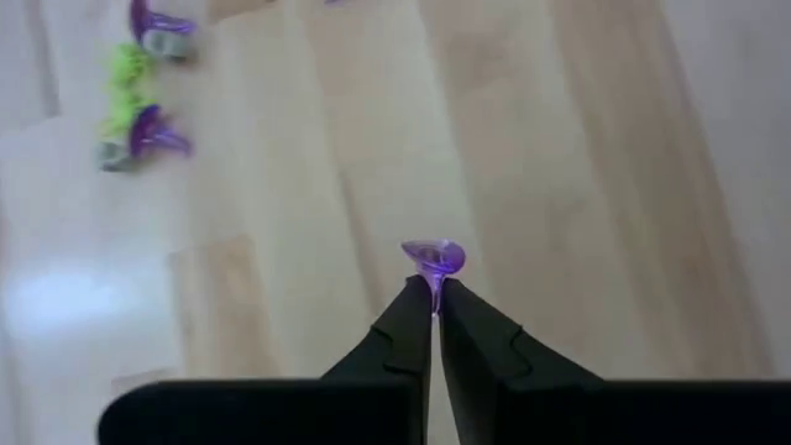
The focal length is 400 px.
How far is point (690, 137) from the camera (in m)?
0.128
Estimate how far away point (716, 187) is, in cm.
12.6
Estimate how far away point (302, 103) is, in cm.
16.1
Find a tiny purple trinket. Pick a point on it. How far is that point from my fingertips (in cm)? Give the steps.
Where the fingertips would meet: at (436, 296), depth ≈ 11.0 cm
Tiny purple trinket: at (152, 135), depth ≈ 17.5 cm
Ahead = object depth - fingertip depth = 17.5 - 11.0 = 6.5 cm
Right of the fingertips ≈ -11.9 cm
Down from the fingertips ≈ -5.9 cm
Total distance = √(ahead² + right² + down²) = √(6.5² + (-11.9)² + (-5.9)²) = 14.8 cm
